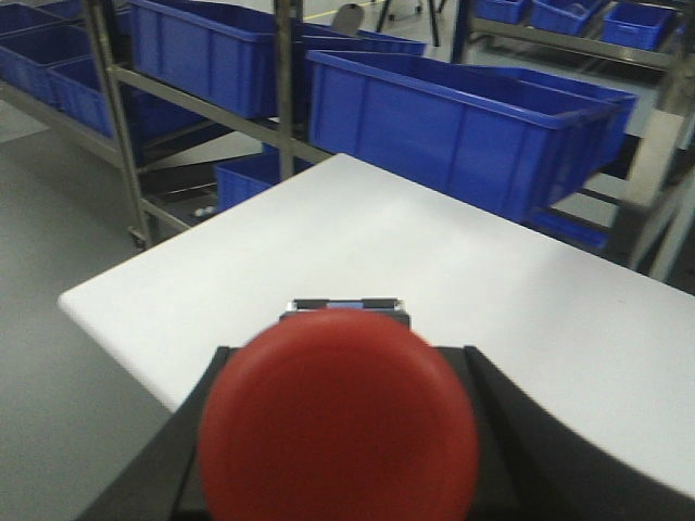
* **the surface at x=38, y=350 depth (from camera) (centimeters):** 150.7
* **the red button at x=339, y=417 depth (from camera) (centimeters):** 7.5
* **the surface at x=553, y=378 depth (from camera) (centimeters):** 52.1
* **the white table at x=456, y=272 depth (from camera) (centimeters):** 64.7
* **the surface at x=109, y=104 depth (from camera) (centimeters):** 152.8
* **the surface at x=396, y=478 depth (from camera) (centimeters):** 7.3
